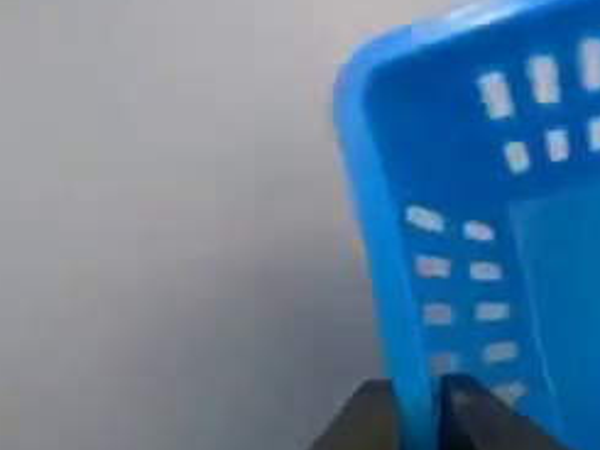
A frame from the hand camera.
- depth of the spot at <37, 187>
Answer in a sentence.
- I'd say 11 centimetres.
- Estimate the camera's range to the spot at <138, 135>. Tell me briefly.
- Somewhere near 13 centimetres.
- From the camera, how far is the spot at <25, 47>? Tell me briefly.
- Looks like 12 centimetres.
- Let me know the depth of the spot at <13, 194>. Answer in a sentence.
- The spot at <13, 194> sits about 11 centimetres away.
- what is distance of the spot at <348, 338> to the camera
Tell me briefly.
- Approximately 13 centimetres.
